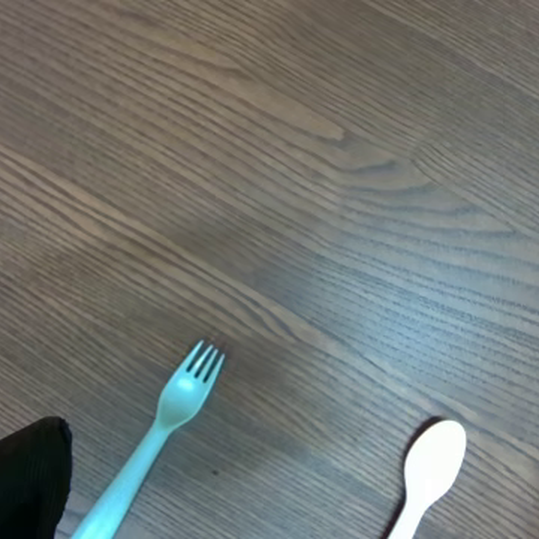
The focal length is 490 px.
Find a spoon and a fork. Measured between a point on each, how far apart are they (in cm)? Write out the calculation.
Spoon: pixel (436, 454), depth ≈ 30.5 cm
Fork: pixel (189, 384), depth ≈ 29.8 cm
Difference in the image plane ≈ 16.0 cm
Depth difference = 30.5 - 29.8 = 0.7 cm
Total distance = √(difference in the image plane² + depth difference²) = √(16.0² + 0.7²) = 16.0 cm
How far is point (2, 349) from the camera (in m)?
0.30
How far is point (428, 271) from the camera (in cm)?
32.0
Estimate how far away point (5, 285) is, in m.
0.30
